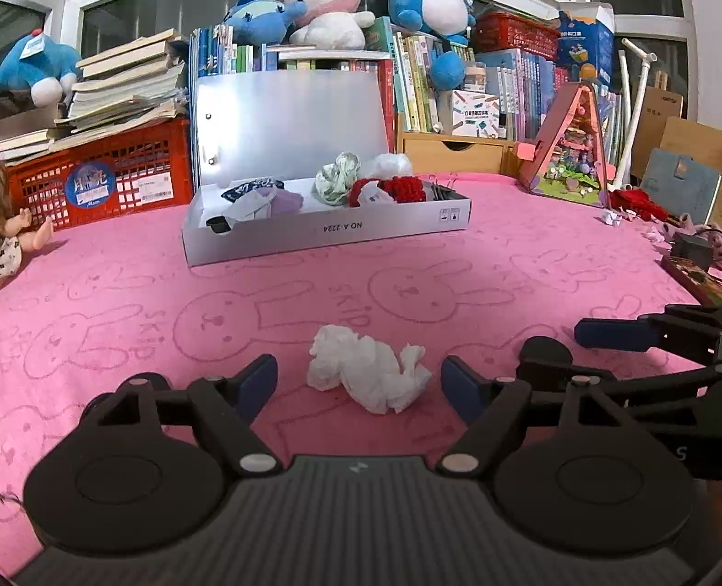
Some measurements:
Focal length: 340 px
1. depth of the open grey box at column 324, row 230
30.9 cm
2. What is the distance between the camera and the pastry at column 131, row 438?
This photo doesn't show any pastry.
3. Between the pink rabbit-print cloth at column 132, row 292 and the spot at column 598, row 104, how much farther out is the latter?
37.2 cm
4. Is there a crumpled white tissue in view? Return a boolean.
true
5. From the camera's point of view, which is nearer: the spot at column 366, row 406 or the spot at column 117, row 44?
the spot at column 366, row 406
